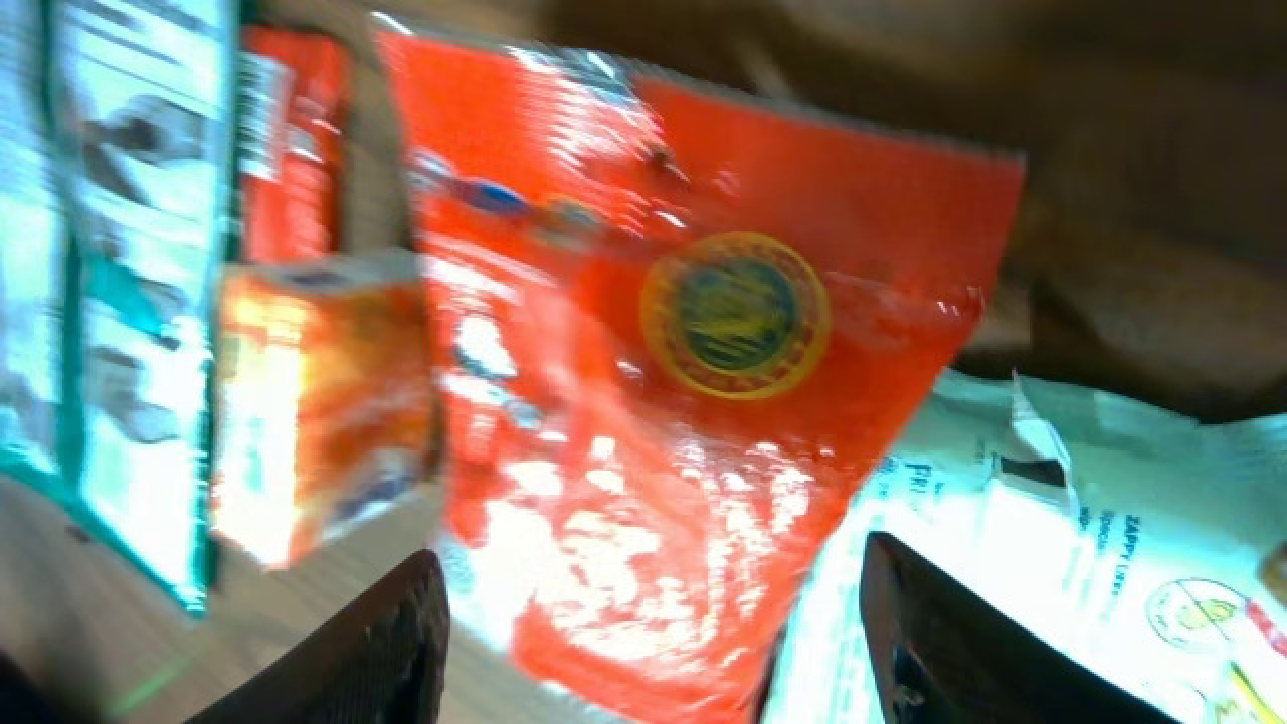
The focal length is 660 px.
Operator: Starting a slow downward pan at the top of the picture, which would a viewer see before the other: the barcode @ <262, 77> or the orange packet @ <324, 449>?
Robot: The barcode.
Operator: If this photo were flipped left to right, which half would the barcode @ <262, 77> appear in, left or right?
Robot: Right.
Operator: If the picture were mirrored horizontally, on which side of the green packet @ <105, 431> would the orange packet @ <324, 449> show up, right or left?
Robot: Left.
Operator: Seen from the camera, which direction should I sweep my arm to get from the green packet @ <105, 431> over to the orange packet @ <324, 449>: right or left?
Robot: Right.
